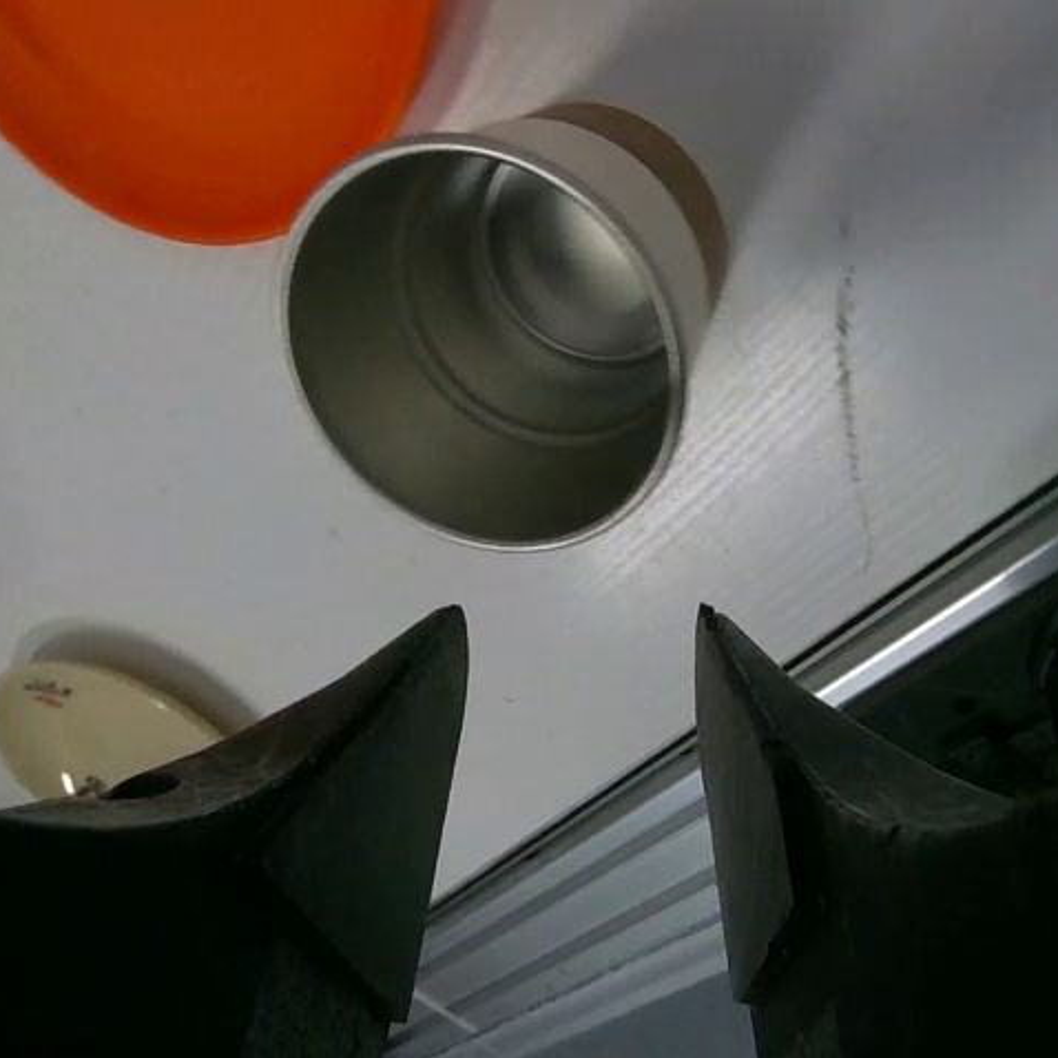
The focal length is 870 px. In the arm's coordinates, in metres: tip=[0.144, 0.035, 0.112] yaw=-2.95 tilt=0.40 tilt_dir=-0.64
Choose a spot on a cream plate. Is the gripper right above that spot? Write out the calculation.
Cream plate: at (76, 729)
Spot straight below the gripper: (701, 388)
Error right in the picture ~ -0.285 m
Error up in the picture ~ -0.201 m
Picture right, in the arm's axes = (cos(yaw), sin(yaw)) = (cos(-2.95), sin(-2.95)) = (-0.982, -0.190)
Picture up, in the arm's axes = (-sin(yaw), cos(yaw)) = (0.190, -0.982)
Move = error right * picture right + error up * picture up = -0.285 * (-0.982, -0.190) + (-0.201) * (0.190, -0.982) = (0.242, 0.252) m
Goal = tip + move = (0.144, 0.035) + (0.242, 0.252) = (0.386, 0.287) m
Distance to move = sqrt(0.242**2 + 0.252**2) = 0.349 m
Lined up (within 0.02 m)? 0.349 >= 0.02, so no
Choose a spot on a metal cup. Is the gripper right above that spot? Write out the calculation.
Metal cup: at (499, 288)
Spot straight below the gripper: (701, 388)
Error right in the picture ~ -0.054 m
Error up in the picture ~ 0.025 m
Picture right, in the arm's axes = (cos(yaw), sin(yaw)) = (cos(-2.95), sin(-2.95)) = (-0.982, -0.190)
Picture up, in the arm's axes = (-sin(yaw), cos(yaw)) = (0.190, -0.982)
Move = error right * picture right + error up * picture up = -0.054 * (-0.982, -0.190) + 0.025 * (0.190, -0.982) = (0.058, -0.014) m
Goal = tip + move = (0.144, 0.035) + (0.058, -0.014) = (0.202, 0.021) m
Distance to move = sqrt(0.058**2 + (-0.014)**2) = 0.060 m
Lined up (within 0.02 m)? 0.060 >= 0.02, so no
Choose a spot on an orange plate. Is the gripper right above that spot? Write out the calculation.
Orange plate: at (195, 120)
Spot straight below the gripper: (701, 388)
Error right in the picture ~ -0.135 m
Error up in the picture ~ 0.064 m
Picture right, in the arm's axes = (cos(yaw), sin(yaw)) = (cos(-2.95), sin(-2.95)) = (-0.982, -0.190)
Picture up, in the arm's axes = (-sin(yaw), cos(yaw)) = (0.190, -0.982)
Move = error right * picture right + error up * picture up = -0.135 * (-0.982, -0.190) + 0.064 * (0.190, -0.982) = (0.145, -0.037) m
Goal = tip + move = (0.144, 0.035) + (0.145, -0.037) = (0.289, -0.002) m
Distance to move = sqrt(0.145**2 + (-0.037)**2) = 0.150 m
Lined up (within 0.02 m)? 0.150 >= 0.02, so no
